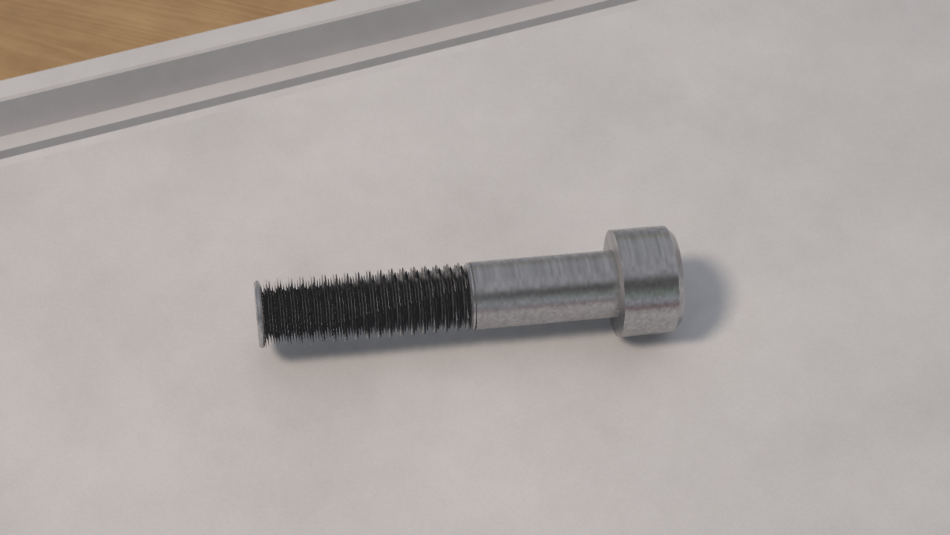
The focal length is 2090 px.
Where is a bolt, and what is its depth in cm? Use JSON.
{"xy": [493, 293], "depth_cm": 58.6}
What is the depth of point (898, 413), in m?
0.592
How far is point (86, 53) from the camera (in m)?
2.742
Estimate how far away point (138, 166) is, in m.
0.646
